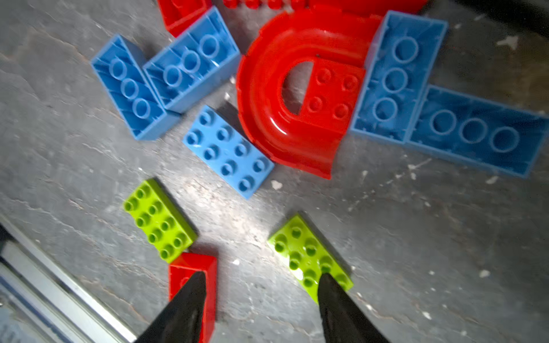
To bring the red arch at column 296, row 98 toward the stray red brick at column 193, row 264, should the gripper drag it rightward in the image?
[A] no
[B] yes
A
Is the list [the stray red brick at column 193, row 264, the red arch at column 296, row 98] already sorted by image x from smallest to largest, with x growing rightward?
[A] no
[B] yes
B
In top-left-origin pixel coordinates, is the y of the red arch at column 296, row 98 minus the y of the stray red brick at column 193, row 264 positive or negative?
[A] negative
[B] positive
A
